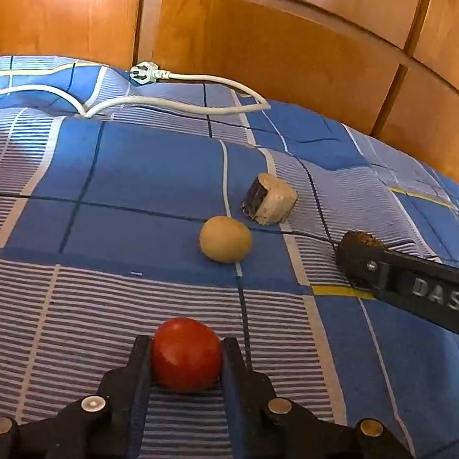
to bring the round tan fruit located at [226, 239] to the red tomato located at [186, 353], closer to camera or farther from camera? closer
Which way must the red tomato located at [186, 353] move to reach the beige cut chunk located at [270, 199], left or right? right
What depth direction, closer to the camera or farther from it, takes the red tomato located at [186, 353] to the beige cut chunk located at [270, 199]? farther
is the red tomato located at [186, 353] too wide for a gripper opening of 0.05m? no
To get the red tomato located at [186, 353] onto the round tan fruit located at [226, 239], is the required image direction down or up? up
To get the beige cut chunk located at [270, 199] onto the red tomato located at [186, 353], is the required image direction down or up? down
